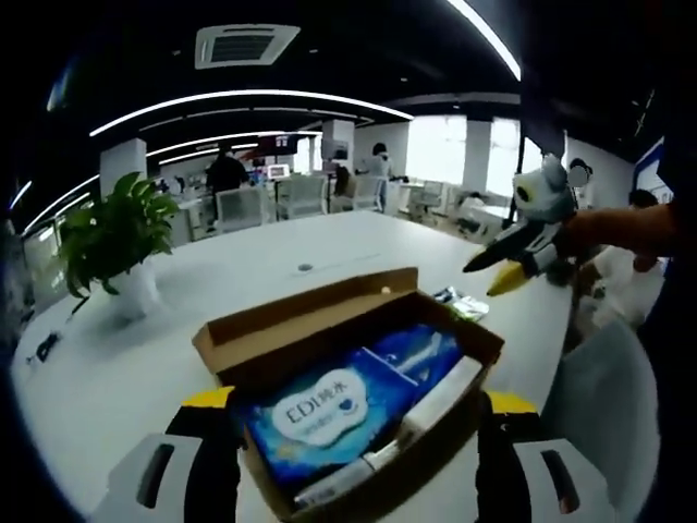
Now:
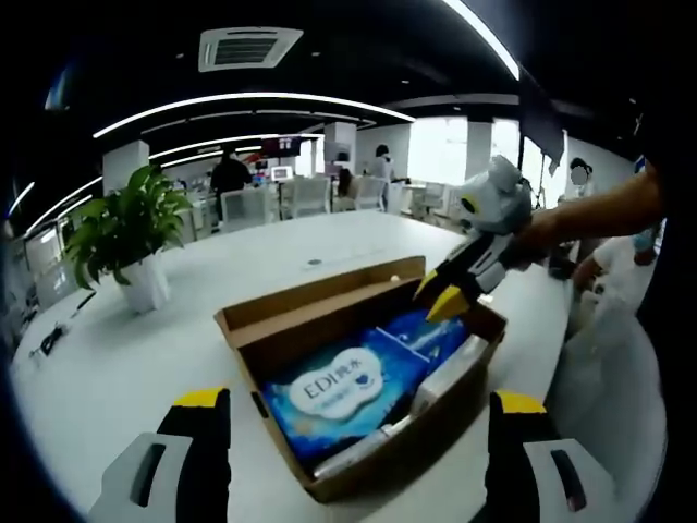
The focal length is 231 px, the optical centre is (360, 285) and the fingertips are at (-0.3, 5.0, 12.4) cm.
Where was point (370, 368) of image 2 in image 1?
[355, 392]
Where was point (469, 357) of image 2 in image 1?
[461, 382]
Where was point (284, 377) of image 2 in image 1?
[267, 399]
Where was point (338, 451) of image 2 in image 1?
[319, 478]
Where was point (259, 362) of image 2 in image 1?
[243, 382]
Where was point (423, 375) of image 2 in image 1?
[410, 400]
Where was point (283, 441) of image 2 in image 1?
[262, 468]
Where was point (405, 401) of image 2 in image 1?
[390, 428]
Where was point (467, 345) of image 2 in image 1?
[459, 368]
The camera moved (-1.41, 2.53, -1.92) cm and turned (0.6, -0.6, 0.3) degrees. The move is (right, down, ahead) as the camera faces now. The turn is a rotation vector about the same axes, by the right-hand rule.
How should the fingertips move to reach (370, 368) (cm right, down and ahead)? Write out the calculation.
In image 1: (355, 392)
Lens distortion: too large to triangulate
Estimated depth ≈ 25.5 cm
Right of the camera ≈ 1.1 cm
Down from the camera ≈ 9.6 cm
From the fingertips = (right, down, depth) - fingertips = (1.1, 9.6, 25.5) - (-0.3, 5.0, 12.4) = (1.4, 4.6, 13.1) cm
Between the fingers? no
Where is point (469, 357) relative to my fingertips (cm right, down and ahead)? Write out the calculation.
In image 1: (461, 382)
Lens distortion: too large to triangulate
Estimated depth ≈ 23.4 cm
Right of the camera ≈ 12.5 cm
Down from the camera ≈ 8.3 cm
From the fingertips = (right, down, depth) - fingertips = (12.5, 8.3, 23.4) - (-0.3, 5.0, 12.4) = (12.8, 3.3, 11.0) cm
Between the fingers? no
